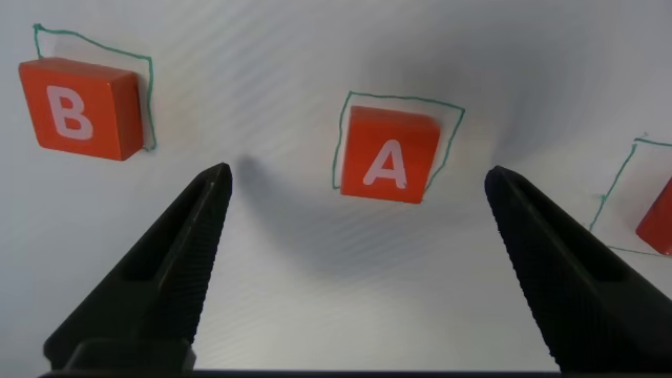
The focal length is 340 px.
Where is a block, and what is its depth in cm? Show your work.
Location: (80, 93)
Edges: (73, 151), (88, 63)
Span in the image = √((88 - 73)² + (151 - 63)²) = 89 px
Real span ≈ 3.1 cm
Depth = focal length · real span / span in the image = 340 · 3.1 / 89 = 11.8 cm
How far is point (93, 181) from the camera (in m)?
0.142
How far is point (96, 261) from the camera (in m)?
0.164
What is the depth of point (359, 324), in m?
0.175
